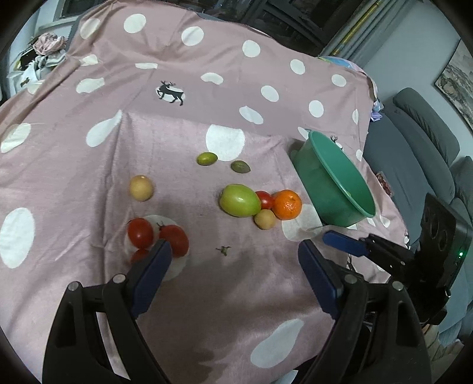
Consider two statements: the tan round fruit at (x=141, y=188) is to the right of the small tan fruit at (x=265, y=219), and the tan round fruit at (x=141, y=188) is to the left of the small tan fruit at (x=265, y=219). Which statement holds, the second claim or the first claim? the second claim
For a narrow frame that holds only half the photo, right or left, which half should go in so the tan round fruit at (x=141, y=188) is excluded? right
